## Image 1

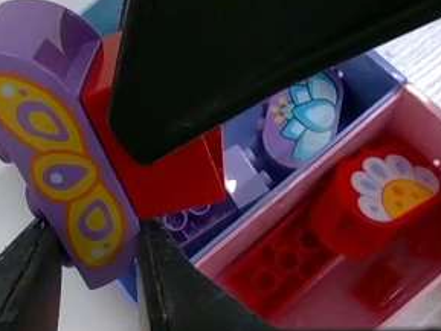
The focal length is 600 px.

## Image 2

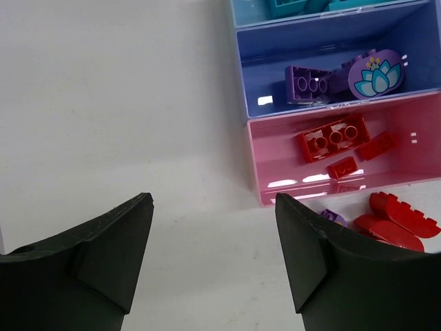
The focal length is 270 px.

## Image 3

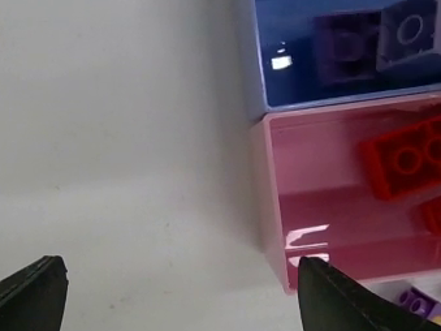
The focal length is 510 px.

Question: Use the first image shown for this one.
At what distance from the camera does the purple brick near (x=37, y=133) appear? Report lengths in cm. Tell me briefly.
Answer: Approximately 11.5 cm.

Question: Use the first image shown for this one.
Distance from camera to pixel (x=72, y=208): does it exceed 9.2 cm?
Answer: yes

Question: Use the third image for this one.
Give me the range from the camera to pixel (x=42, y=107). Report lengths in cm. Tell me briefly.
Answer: Somewhere near 27.1 cm.

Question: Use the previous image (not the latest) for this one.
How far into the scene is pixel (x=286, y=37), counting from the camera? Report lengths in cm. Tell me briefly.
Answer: 24.2 cm.

